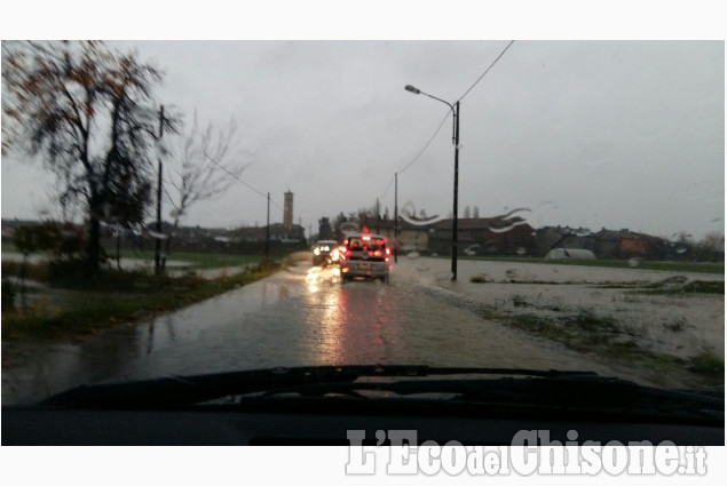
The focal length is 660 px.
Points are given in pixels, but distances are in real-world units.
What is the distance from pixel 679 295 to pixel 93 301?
13.5 meters

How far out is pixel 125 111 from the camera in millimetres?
7207

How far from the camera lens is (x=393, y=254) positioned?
104 feet

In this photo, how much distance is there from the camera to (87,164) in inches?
283

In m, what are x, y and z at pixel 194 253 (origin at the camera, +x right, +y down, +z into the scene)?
(-2.94, 0.18, 11.45)

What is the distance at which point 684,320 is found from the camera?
12.0m

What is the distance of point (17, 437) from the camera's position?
148 inches

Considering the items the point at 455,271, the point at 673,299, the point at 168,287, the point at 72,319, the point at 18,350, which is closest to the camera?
the point at 18,350

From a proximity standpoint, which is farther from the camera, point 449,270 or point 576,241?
point 449,270

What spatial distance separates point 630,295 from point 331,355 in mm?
11426

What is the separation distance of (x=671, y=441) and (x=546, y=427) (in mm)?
709

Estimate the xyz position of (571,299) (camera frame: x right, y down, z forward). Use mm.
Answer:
(4915, 1323, 15570)

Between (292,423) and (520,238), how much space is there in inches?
494

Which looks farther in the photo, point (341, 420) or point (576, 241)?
point (576, 241)

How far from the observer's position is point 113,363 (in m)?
6.68

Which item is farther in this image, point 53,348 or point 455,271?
point 455,271

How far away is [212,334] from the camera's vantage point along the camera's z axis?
28.2 ft

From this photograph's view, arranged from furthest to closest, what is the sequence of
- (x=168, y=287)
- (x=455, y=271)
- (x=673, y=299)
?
(x=455, y=271) → (x=673, y=299) → (x=168, y=287)

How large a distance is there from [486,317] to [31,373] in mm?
7672

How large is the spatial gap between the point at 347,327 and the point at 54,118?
4.82m

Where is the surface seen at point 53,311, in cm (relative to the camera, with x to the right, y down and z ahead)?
(-398, 88, 846)

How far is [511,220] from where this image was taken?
14.6 metres

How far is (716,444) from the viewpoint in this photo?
3869 millimetres
